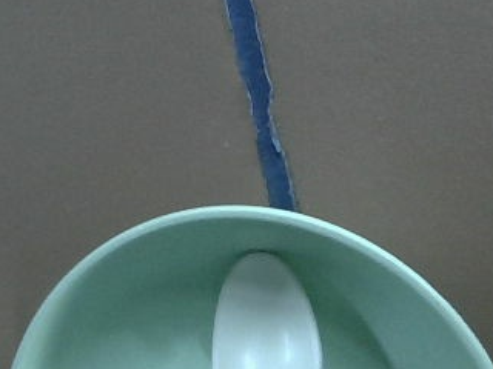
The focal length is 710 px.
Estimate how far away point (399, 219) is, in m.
0.224
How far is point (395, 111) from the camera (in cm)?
22.5
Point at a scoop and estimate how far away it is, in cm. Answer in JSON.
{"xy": [267, 335], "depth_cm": 21.9}
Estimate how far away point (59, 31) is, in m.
0.254
